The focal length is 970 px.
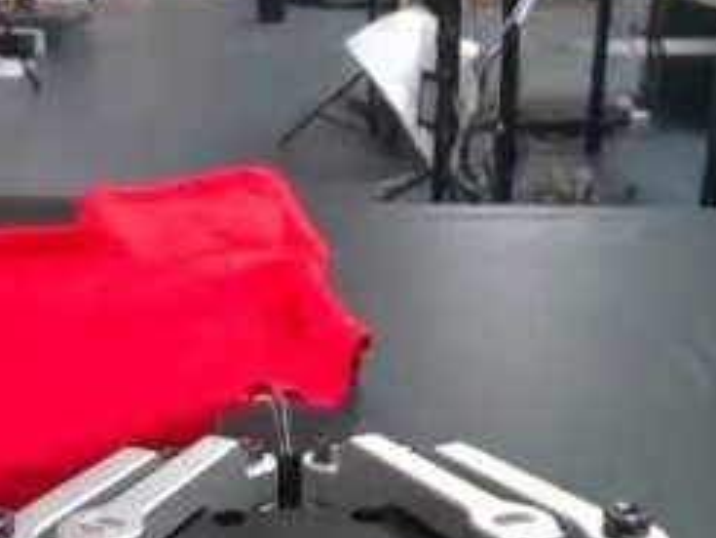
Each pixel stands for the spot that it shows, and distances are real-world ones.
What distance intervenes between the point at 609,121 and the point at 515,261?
324.9 cm

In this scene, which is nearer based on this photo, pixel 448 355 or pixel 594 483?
pixel 594 483

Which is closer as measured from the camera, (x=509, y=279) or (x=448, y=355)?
(x=448, y=355)

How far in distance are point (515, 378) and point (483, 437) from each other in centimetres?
5.0

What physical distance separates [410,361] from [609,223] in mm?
218

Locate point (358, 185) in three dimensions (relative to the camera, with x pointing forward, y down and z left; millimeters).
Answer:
(3102, -269, 6)

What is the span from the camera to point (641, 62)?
163.35 inches

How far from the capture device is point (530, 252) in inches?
22.74

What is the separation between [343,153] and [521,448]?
3035 mm

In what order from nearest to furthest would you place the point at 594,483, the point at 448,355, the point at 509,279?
1. the point at 594,483
2. the point at 448,355
3. the point at 509,279

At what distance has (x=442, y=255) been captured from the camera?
57.1cm

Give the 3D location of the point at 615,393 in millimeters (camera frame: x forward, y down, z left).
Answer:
(445, 53, -111)

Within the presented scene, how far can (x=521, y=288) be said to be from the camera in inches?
21.15

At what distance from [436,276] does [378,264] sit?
0.04 meters

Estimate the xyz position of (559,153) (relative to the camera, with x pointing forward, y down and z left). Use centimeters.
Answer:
(333.2, -39.3, -66.8)

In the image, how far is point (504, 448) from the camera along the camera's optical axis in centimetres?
40.3

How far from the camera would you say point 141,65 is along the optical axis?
4736mm

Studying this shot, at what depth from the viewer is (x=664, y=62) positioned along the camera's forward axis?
3.79 meters

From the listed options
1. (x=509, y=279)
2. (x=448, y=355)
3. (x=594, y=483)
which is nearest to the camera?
(x=594, y=483)

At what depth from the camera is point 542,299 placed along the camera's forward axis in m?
0.52

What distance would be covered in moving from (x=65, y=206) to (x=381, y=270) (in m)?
0.23

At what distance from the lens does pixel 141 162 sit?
11.033 feet
